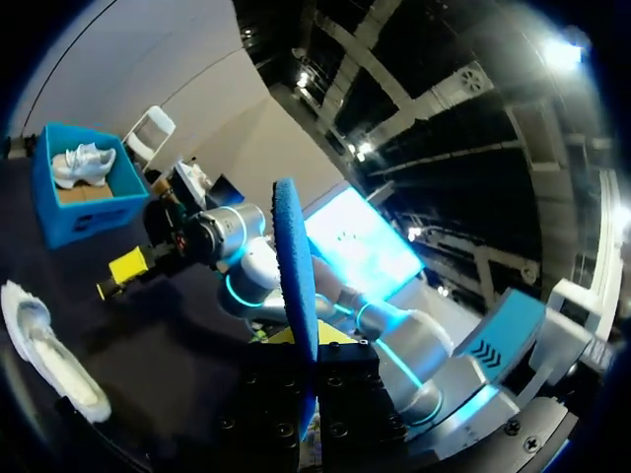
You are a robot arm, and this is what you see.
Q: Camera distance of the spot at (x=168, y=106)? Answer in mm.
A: 1454
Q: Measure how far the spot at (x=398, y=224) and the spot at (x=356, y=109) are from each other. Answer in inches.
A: 162.9
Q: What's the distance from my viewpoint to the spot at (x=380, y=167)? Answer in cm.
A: 595.1
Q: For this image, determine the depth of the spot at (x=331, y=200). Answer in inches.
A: 78.2
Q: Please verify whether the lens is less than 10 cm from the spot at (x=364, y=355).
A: Yes.
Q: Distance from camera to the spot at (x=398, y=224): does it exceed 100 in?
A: Yes.
